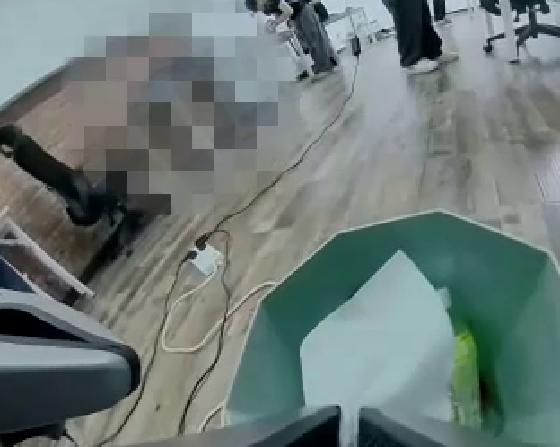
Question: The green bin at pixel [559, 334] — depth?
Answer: Approximately 9.0 cm

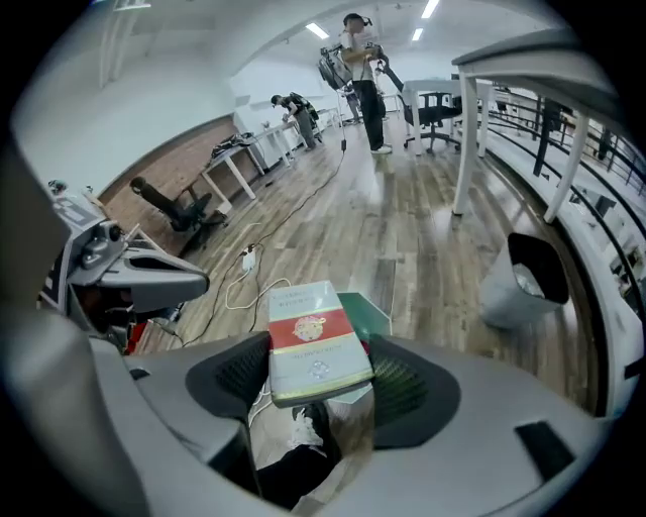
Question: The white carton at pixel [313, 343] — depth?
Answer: Approximately 8.2 cm

